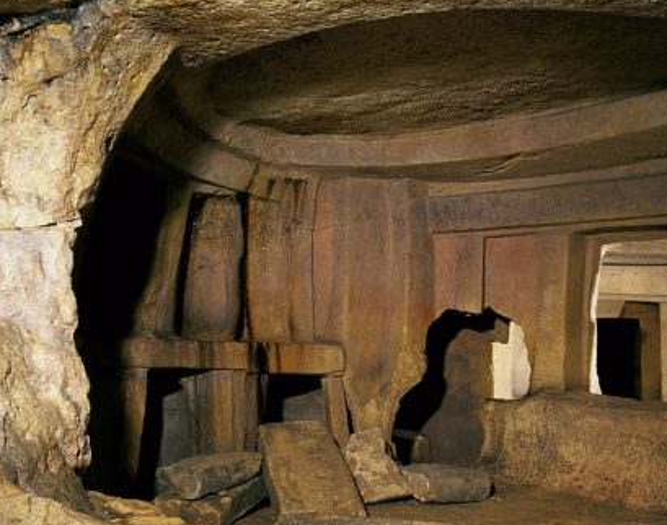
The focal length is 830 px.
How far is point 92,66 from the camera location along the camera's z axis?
2.80m

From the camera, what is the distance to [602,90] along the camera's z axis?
4.16 metres

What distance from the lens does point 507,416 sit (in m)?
5.13

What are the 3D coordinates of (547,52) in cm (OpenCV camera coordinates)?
(98, -96, 376)

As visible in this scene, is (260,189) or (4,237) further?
(260,189)

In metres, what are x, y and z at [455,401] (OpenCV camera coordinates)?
(0.88, 1.00, 5.91)

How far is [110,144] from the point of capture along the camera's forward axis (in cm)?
298

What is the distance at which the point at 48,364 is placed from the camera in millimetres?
2703

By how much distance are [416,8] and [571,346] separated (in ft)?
10.1

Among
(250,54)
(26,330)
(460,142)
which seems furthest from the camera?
(460,142)

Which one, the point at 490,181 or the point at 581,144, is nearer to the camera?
the point at 581,144

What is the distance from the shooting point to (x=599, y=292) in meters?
8.71

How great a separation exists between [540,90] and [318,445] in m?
2.27

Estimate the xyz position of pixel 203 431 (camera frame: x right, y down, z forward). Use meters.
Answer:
(-0.77, 1.00, 4.96)

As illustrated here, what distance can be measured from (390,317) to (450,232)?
0.70m

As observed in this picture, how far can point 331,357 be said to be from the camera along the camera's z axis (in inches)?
208

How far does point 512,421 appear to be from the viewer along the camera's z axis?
16.7 ft

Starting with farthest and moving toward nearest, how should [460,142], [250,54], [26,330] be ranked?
[460,142] > [250,54] > [26,330]

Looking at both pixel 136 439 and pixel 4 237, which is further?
pixel 136 439

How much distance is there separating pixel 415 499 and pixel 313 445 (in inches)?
25.6

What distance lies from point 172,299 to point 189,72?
1544mm

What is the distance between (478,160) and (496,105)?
47 cm

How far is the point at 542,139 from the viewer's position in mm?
4552
